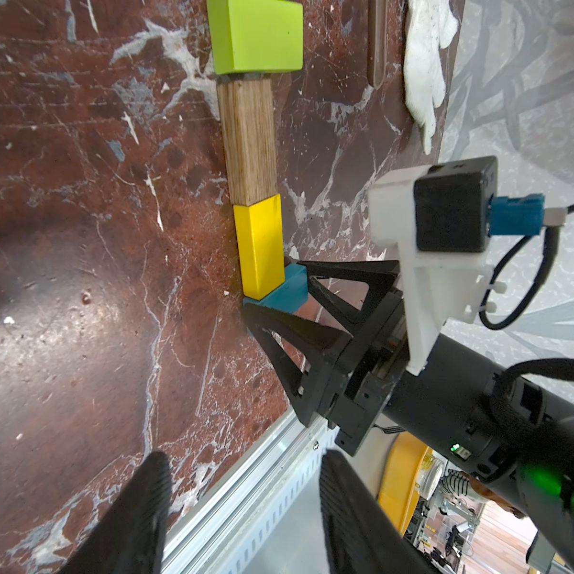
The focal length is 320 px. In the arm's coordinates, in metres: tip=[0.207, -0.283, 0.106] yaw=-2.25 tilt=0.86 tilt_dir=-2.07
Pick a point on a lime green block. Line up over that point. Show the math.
Lime green block: pixel (255, 28)
Going straight down, the gripper lands at: (96, 353)
Error right in the picture ≈ 0.092 m
Error up in the picture ≈ 0.140 m
Picture right, in the arm's axes = (cos(yaw), sin(yaw)) = (cos(-2.25), sin(-2.25)) = (-0.628, -0.778)
Picture up, in the arm's axes = (-sin(yaw), cos(yaw)) = (0.778, -0.628)
Move = error right · picture right + error up · picture up = 0.092 · (-0.628, -0.778) + 0.140 · (0.778, -0.628) = (0.051, -0.159) m
Goal = tip + move = (0.207, -0.283) + (0.051, -0.159) = (0.258, -0.442) m
Distance to move = √(0.051² + (-0.159)²) = 0.167 m
Lined up already (within 0.02 m)? 0.167 ≥ 0.02, so no
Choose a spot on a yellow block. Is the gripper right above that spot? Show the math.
Yellow block: pixel (259, 220)
Going straight down, the gripper lands at: (96, 353)
Error right in the picture ≈ 0.100 m
Error up in the picture ≈ 0.050 m
Picture right, in the arm's axes = (cos(yaw), sin(yaw)) = (cos(-2.25), sin(-2.25)) = (-0.628, -0.778)
Picture up, in the arm's axes = (-sin(yaw), cos(yaw)) = (0.778, -0.628)
Move = error right · picture right + error up · picture up = 0.100 · (-0.628, -0.778) + 0.050 · (0.778, -0.628) = (-0.024, -0.109) m
Goal = tip + move = (0.207, -0.283) + (-0.024, -0.109) = (0.183, -0.392) m
Distance to move = √((-0.024)² + (-0.109)²) = 0.112 m
Lined up (within 0.02 m)? 0.112 ≥ 0.02, so no
